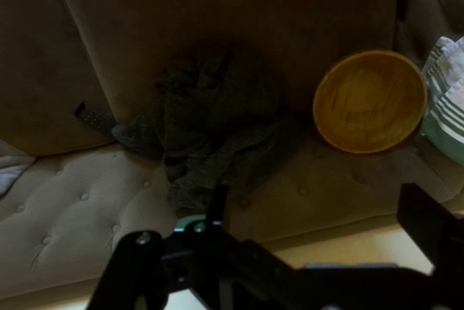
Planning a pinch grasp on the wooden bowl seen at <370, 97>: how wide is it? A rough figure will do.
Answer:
27 centimeters.
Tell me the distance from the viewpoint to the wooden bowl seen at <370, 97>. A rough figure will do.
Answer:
84 centimeters.
